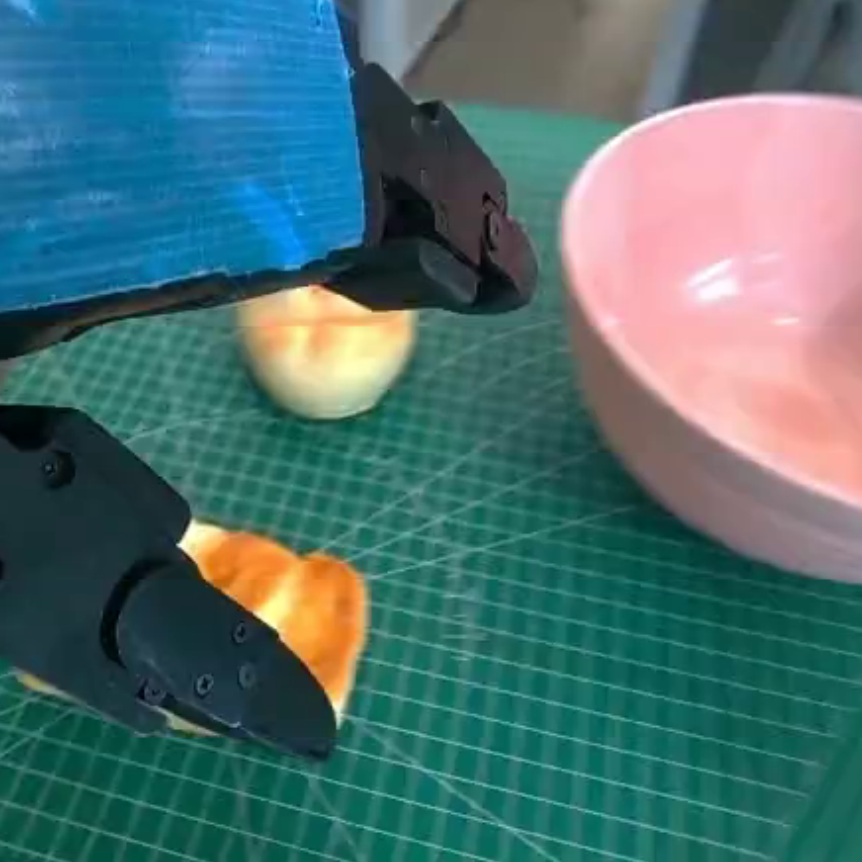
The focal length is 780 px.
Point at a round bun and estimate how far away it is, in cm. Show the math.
Location: (325, 354)
Edges: (244, 352), (410, 352)
Apparent size = 410 - 244 = 166 px
True size ≈ 6.7 cm
Distance from the camera = focal length · true size / apparent size = 780 · 6.7 / 166 = 31.5 cm
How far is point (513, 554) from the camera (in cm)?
28.4
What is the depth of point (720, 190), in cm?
31.4
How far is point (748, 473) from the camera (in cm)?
20.2
